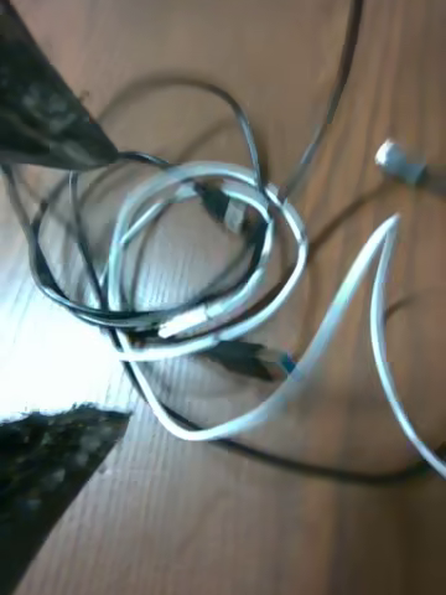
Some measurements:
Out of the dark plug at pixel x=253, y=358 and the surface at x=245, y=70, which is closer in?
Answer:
the dark plug at pixel x=253, y=358
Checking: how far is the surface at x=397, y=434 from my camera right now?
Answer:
about 17.4 cm
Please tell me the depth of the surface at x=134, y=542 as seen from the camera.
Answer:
about 17.8 cm
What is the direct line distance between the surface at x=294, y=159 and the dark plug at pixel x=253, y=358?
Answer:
about 12.1 cm
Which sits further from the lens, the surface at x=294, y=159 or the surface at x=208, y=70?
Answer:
the surface at x=208, y=70
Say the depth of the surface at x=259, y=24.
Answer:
about 28.2 cm
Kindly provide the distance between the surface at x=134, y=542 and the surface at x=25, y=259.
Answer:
about 16.5 cm
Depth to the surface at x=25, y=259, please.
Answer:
about 24.2 cm
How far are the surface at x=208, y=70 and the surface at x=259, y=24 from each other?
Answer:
about 5.5 cm
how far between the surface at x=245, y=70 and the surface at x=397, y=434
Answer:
about 24.1 cm
